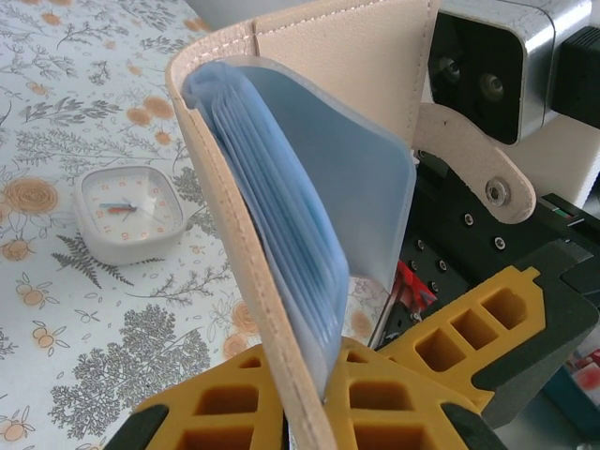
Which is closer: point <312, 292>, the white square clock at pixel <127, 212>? point <312, 292>
